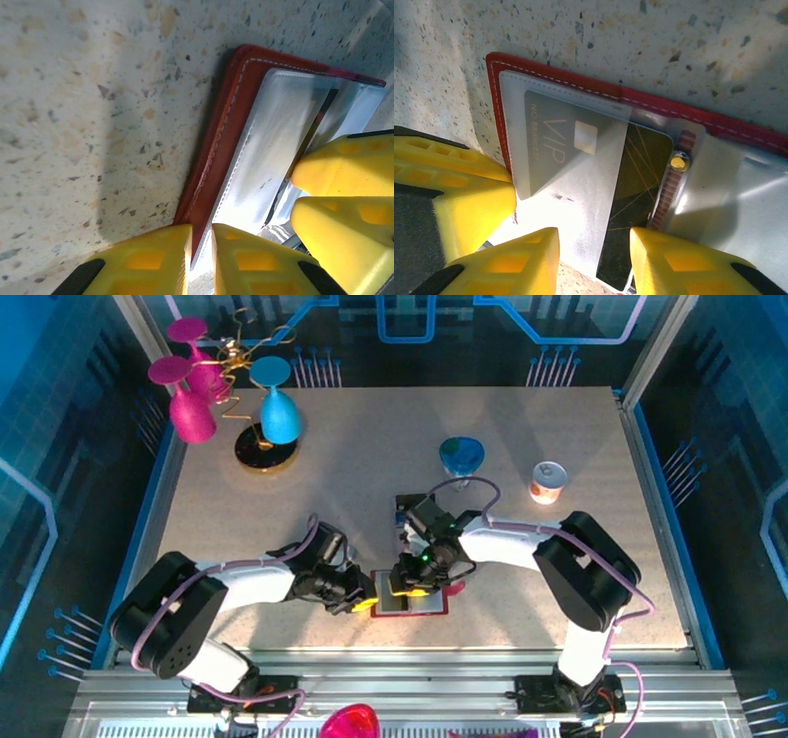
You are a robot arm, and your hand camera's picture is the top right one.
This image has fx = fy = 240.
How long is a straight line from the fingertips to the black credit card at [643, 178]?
1.3 in
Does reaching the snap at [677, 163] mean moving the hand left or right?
Right
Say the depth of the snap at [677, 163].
2.8 in
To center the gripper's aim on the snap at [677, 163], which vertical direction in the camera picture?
Up
